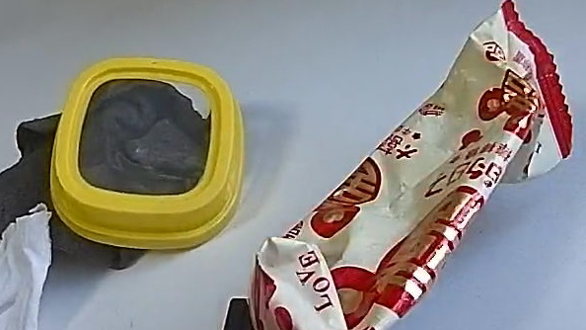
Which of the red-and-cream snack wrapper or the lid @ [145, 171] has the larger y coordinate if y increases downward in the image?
the red-and-cream snack wrapper
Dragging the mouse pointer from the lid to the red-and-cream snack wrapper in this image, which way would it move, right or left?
right
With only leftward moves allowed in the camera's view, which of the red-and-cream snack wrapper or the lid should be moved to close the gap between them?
the red-and-cream snack wrapper
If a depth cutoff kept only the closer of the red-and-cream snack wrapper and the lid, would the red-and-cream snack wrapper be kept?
yes
